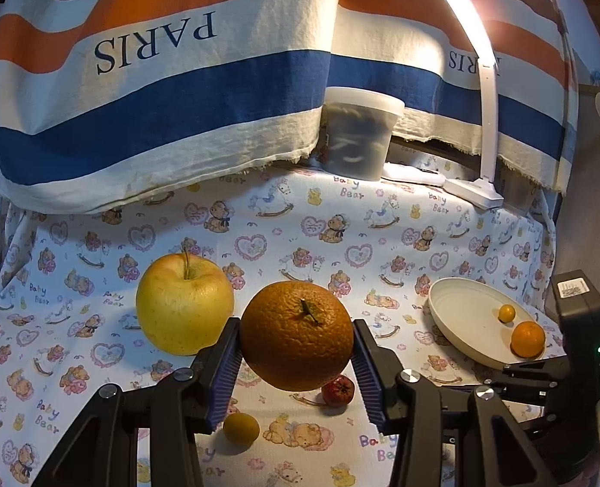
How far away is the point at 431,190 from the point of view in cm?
32.5

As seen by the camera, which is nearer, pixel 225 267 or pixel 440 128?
pixel 225 267

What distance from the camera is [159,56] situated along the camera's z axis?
17.5 centimetres

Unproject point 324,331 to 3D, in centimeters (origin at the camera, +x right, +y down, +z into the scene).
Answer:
(0.9, 3.2, 9.2)

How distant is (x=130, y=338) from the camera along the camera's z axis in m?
0.20

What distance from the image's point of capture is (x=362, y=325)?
106 mm

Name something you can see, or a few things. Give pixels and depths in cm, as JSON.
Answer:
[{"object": "lit white desk lamp", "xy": [485, 98], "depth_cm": 27.3}, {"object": "lidded translucent tub", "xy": [360, 134], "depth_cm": 28.1}, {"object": "big orange", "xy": [297, 335], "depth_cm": 8.8}]

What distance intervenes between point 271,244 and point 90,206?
0.20 m

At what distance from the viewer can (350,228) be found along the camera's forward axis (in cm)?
30.5

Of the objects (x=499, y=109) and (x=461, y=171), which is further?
(x=461, y=171)

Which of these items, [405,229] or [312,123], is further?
[405,229]

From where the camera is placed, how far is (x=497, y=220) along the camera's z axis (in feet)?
1.11

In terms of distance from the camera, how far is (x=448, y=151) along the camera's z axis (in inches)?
16.28

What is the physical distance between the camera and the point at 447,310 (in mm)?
311

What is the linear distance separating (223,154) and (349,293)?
0.22 m

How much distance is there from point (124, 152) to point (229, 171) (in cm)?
10.5

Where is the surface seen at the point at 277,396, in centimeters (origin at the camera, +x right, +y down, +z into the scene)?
(-1.7, 11.8, 18.1)

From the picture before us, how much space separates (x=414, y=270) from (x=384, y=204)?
113 mm
